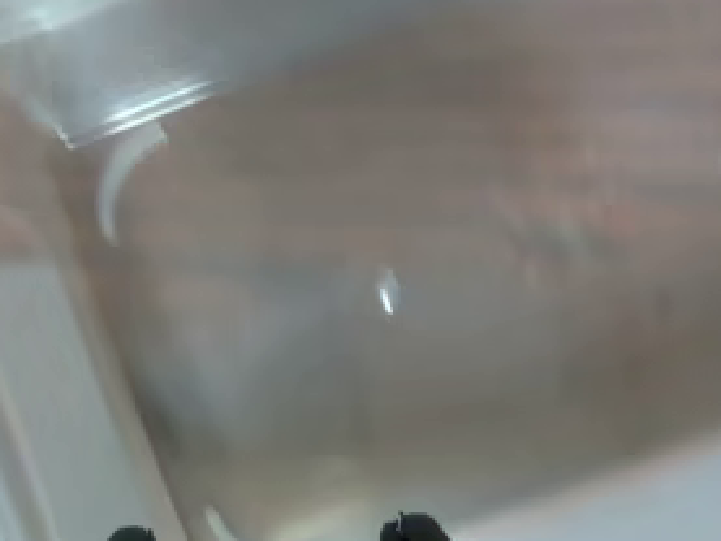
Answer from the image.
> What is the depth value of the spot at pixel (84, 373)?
25.7 centimeters
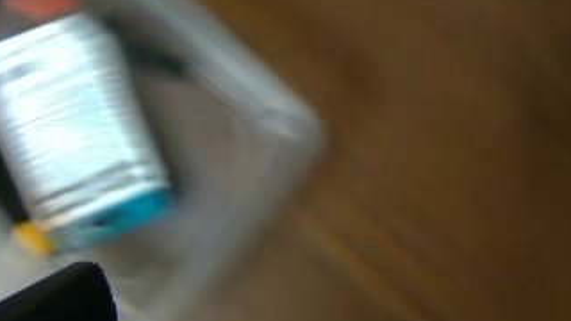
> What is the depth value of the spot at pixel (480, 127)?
45.1 centimeters
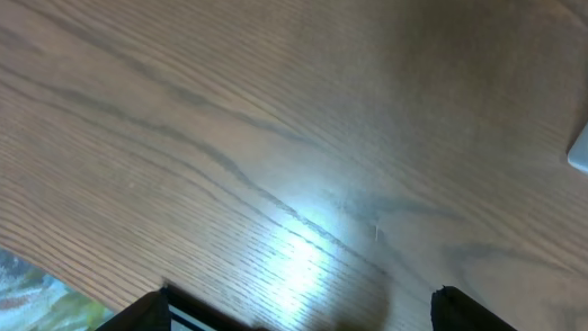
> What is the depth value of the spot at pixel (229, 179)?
35.9 centimeters
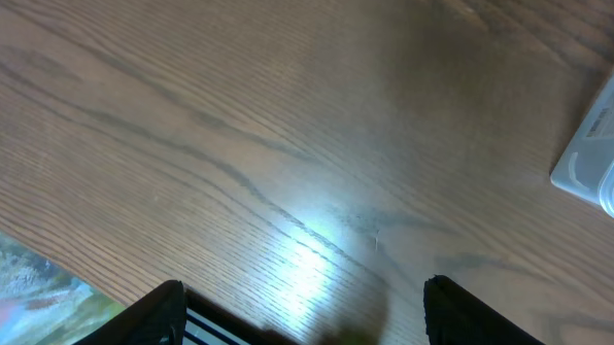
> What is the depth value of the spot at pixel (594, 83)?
28.8 centimeters
